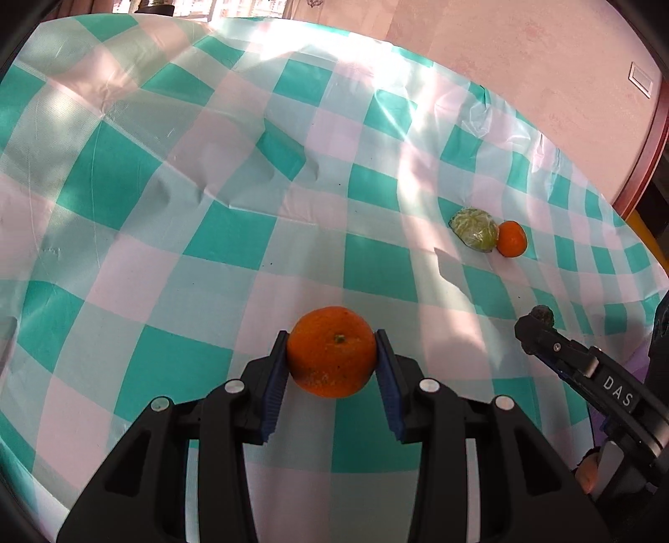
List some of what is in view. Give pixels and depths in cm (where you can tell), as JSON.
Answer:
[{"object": "pink wall", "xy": [544, 63]}, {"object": "checked tablecloth", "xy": [209, 234], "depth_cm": 17.0}]

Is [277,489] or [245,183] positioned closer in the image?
[277,489]

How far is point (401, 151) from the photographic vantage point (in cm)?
28.2

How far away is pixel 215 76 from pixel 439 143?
0.28m

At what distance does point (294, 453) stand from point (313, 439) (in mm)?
12

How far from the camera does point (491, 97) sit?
24.2 cm

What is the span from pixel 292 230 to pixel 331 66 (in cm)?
22.0

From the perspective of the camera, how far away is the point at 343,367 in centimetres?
9.6

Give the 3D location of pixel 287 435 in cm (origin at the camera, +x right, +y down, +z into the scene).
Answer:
(-2.2, 7.5, 10.3)

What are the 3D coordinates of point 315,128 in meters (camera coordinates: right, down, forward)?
(-0.020, -0.162, 0.253)

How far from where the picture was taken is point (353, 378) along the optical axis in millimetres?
97

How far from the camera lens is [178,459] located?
0.170 feet

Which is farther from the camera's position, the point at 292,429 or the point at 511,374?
the point at 511,374

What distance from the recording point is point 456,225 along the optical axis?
0.25 metres

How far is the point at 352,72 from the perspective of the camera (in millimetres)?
239

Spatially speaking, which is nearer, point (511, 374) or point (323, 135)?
point (511, 374)

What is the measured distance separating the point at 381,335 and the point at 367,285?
0.223 feet

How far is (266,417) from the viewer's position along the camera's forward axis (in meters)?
0.07
